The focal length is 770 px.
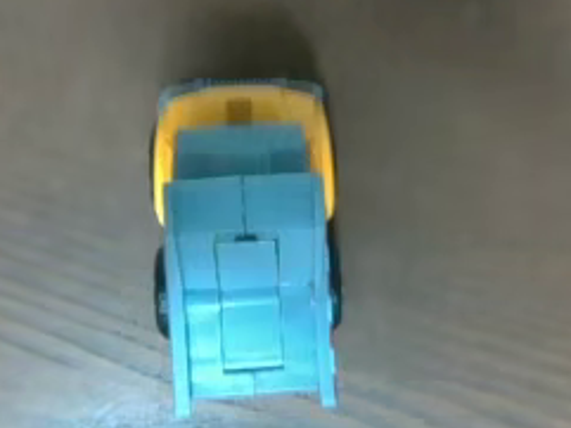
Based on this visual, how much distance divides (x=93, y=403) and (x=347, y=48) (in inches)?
6.38

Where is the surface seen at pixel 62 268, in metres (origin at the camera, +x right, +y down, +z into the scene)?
(-0.082, 0.020, 0.284)

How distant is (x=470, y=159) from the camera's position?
0.291 m

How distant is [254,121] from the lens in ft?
0.763

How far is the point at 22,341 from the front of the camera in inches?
11.10

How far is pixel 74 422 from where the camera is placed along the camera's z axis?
0.925 ft

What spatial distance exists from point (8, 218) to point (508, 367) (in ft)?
0.636

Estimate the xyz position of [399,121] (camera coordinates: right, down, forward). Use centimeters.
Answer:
(4.3, -3.5, 29.0)

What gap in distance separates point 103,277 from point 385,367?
0.359 ft

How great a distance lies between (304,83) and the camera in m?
0.282

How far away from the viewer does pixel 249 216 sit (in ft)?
0.685

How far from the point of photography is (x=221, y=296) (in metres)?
0.213

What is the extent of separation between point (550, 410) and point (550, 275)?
0.050m

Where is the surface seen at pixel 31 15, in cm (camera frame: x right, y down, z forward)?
(-9.5, -7.5, 28.6)

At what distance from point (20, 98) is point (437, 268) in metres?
0.168

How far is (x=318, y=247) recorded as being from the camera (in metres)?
0.211

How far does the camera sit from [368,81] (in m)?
0.290

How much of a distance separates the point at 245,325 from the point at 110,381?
0.299ft
